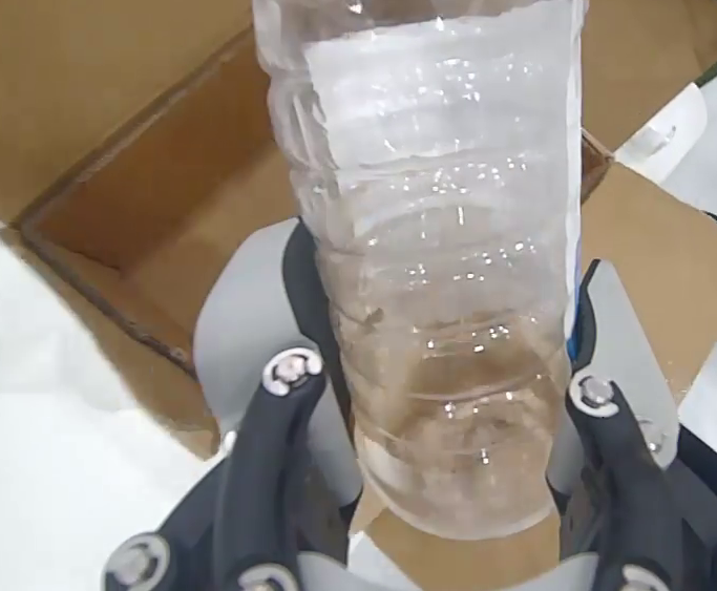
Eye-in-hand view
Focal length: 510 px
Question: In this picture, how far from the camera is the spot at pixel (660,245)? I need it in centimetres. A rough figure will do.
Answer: Somewhere near 30 centimetres.

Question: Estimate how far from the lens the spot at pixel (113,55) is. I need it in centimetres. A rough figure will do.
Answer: 28 centimetres from the camera.

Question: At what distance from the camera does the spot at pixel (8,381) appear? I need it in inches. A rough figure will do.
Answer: About 17 inches.

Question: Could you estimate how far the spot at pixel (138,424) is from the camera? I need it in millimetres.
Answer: Close to 445 millimetres.

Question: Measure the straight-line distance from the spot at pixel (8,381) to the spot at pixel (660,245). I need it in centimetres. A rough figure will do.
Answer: roughly 50 centimetres

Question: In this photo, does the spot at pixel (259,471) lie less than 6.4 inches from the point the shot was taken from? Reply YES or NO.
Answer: YES

